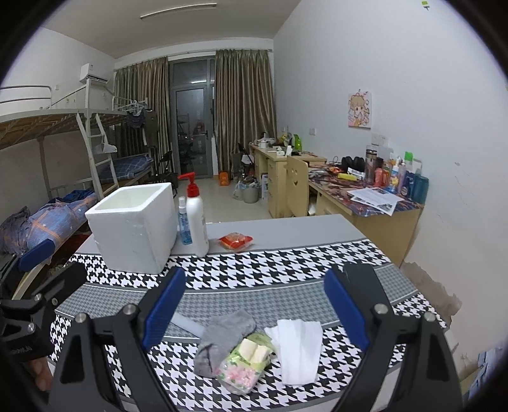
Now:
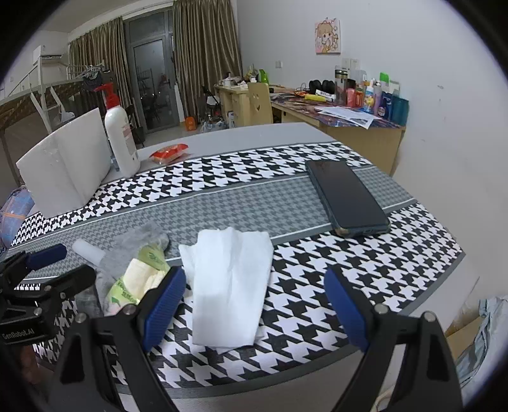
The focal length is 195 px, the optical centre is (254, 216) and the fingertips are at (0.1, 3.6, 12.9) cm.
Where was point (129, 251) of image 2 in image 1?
[228, 329]
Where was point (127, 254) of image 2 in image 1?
[228, 332]
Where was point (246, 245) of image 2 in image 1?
[308, 330]
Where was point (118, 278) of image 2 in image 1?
[231, 349]
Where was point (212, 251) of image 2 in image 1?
[289, 334]
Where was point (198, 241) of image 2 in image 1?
[278, 325]
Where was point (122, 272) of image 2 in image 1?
[231, 345]
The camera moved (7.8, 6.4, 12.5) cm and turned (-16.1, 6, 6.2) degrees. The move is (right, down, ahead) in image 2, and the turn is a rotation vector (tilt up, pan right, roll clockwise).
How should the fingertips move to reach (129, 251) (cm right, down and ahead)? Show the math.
Same point in image 1: (228, 329)
Lens distortion: too large to triangulate
Estimated depth ≈ 17.2 cm
Right of the camera ≈ -13.1 cm
Down from the camera ≈ 3.7 cm
Offset = (right, down, depth) − fingertips = (-13.1, 3.7, 17.2) − (0.1, 3.6, 12.9) = (-13.2, 0.1, 4.3) cm
Between the fingers? no
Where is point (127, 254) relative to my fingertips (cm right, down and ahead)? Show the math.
Same point in image 1: (228, 332)
Lens distortion: too large to triangulate
Estimated depth ≈ 16.9 cm
Right of the camera ≈ -13.1 cm
Down from the camera ≈ 4.0 cm
Offset = (right, down, depth) − fingertips = (-13.1, 4.0, 16.9) − (0.1, 3.6, 12.9) = (-13.2, 0.4, 4.0) cm
Between the fingers? no
